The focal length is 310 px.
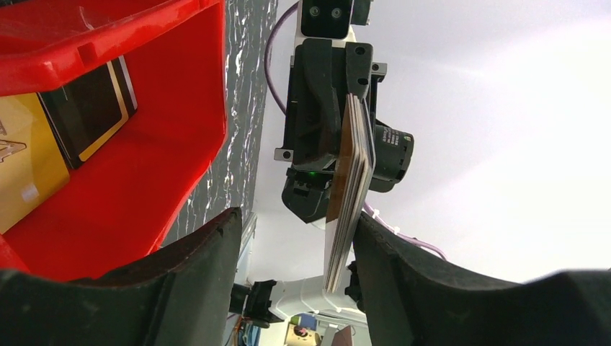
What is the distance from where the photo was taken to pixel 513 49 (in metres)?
0.65

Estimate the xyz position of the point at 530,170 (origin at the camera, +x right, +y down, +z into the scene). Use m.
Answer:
(0.552, -0.013, 0.736)

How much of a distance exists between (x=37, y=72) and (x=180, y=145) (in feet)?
0.50

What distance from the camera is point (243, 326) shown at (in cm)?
101.3

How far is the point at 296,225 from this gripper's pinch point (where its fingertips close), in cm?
78.9

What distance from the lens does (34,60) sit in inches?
3.47

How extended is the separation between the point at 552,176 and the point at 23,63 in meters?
0.94

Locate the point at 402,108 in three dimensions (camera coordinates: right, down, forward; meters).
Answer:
(0.244, -0.161, 0.740)

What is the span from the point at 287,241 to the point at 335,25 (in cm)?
77.9

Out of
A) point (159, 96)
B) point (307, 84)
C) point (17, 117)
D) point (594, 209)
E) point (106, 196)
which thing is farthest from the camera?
point (594, 209)

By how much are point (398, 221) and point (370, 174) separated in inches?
31.40

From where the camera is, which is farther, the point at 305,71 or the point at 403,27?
the point at 403,27

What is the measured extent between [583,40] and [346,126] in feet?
2.53

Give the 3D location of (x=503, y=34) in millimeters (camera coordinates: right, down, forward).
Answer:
(425, -296, 643)

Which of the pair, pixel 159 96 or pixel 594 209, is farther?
pixel 594 209

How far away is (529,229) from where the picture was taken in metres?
0.80

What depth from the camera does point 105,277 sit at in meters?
0.07

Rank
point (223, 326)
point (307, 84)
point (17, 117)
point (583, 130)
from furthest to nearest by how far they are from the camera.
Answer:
point (583, 130) > point (307, 84) > point (17, 117) > point (223, 326)

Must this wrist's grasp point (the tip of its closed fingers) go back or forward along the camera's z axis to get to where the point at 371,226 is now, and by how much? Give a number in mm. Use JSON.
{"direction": "back", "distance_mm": 35}

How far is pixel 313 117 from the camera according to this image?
0.769 feet

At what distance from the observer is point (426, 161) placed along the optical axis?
2.552ft

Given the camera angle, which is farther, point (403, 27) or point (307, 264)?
point (307, 264)

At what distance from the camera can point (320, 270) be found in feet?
3.23

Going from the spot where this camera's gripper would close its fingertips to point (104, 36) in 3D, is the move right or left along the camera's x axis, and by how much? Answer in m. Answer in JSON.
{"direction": "left", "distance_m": 0.066}

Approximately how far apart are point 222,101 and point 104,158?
0.09 metres

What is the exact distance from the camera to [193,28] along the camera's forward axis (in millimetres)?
205

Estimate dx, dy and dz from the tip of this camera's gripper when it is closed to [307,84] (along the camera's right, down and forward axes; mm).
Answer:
(8, -82, 72)
